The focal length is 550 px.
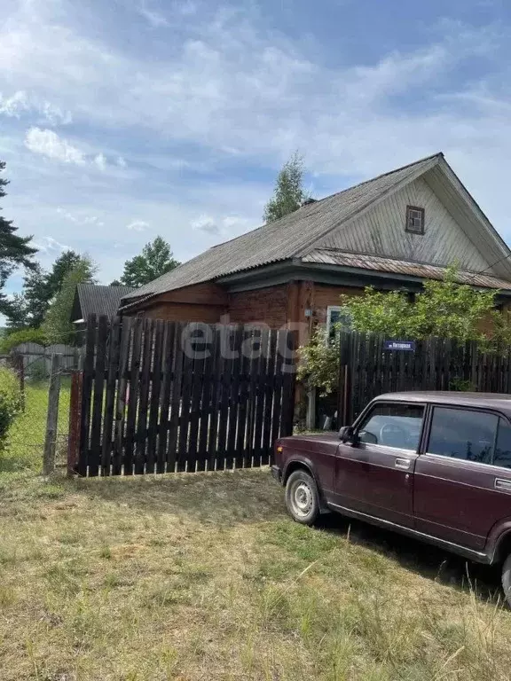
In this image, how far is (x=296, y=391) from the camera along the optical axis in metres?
11.5

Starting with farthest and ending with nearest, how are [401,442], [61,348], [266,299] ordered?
[61,348]
[266,299]
[401,442]

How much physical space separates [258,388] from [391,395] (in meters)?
2.98

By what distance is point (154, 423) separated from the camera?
6.79 m

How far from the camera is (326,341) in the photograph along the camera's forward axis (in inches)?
386

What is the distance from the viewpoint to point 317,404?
11.1 metres

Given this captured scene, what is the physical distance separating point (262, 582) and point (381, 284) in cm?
1025

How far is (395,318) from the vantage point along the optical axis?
9.05 meters

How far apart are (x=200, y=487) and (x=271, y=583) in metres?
2.95

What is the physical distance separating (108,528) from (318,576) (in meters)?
1.98

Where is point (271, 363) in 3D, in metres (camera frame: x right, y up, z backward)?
(0.23, -0.32, -7.66)

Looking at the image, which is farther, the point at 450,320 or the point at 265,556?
the point at 450,320

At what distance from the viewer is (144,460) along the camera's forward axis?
6.72 meters

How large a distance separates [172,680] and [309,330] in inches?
383

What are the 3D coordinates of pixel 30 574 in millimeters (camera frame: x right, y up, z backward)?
(-1583, -1645, -3842)

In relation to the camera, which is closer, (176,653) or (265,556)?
(176,653)

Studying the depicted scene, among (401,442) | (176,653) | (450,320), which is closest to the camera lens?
(176,653)

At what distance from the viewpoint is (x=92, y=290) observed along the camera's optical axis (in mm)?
39219

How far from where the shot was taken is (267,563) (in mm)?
4219

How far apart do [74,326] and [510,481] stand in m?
38.6

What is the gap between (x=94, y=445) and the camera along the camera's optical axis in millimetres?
6430

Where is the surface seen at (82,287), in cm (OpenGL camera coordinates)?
(-1229, 376, -3888)
